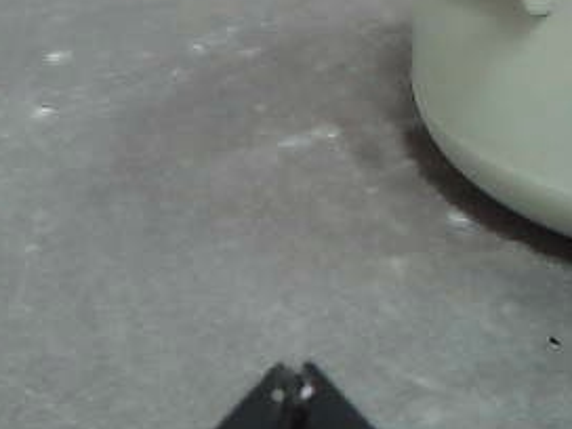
Q1. Checking: how far is the point at (425, 177) from the point at (383, 402)? Answer in cm. Reply in plain English.
A1. They're about 13.8 cm apart.

Q2. Checking: how far is the point at (459, 85) from the point at (303, 308)? Answer in cm. Reply in plain English.
A2. They're about 9.9 cm apart.

Q3. Checking: how far is the point at (200, 3) from the point at (57, 196)? Answer in cm. Reply in plain English.
A3. They're about 23.8 cm apart.

Q4. Camera distance of the point at (57, 196)? Answer in cm. Reply in plain English.
A4. 41.7 cm, roughly.

Q5. Is it the point at (459, 85) or the point at (383, 402) that's closer to the camera? Reply in plain English.
A5. The point at (383, 402), I think.

Q6. Looking at this photo, would you say the point at (211, 26) is nearer to the camera than the point at (303, 308)? Yes or no?
A6. no

